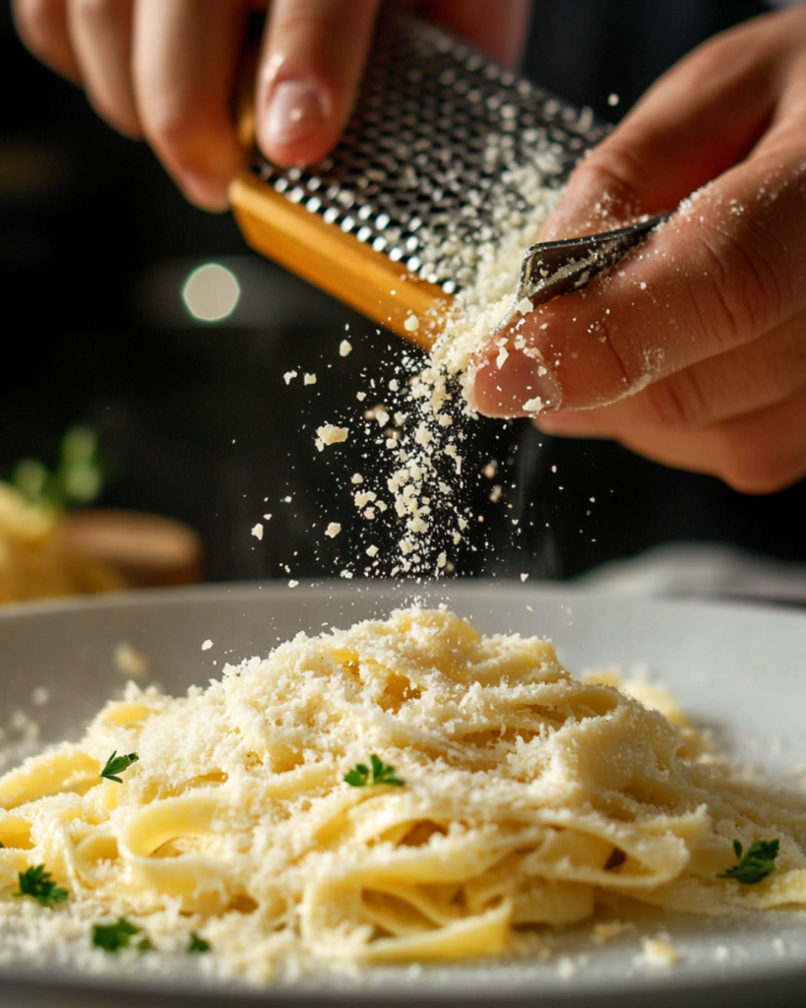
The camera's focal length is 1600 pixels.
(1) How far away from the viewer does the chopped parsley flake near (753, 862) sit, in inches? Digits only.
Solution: 11
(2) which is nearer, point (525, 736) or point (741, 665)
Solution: point (525, 736)
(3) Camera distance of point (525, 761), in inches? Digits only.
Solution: 11
